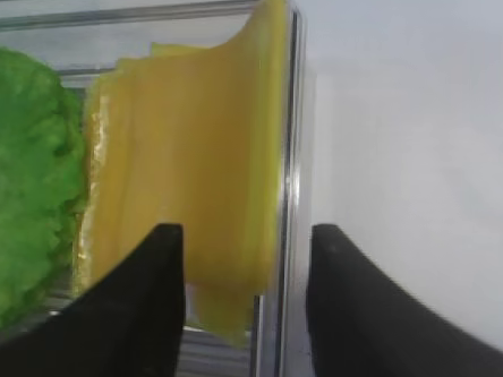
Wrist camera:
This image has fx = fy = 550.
* **lateral correction for the cheese slice at pixel 193,162:** left
* **end effector to the cheese slice at pixel 193,162 axial (inches):** 2.6
